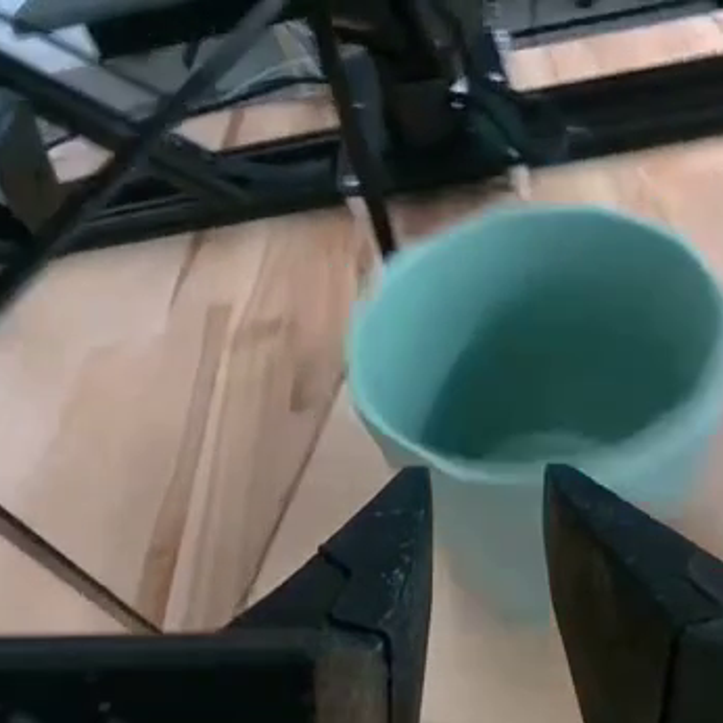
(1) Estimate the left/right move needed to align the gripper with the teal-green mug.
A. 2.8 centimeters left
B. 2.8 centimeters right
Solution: B. 2.8 centimeters right
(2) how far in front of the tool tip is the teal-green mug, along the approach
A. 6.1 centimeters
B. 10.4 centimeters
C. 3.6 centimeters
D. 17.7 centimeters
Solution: B. 10.4 centimeters
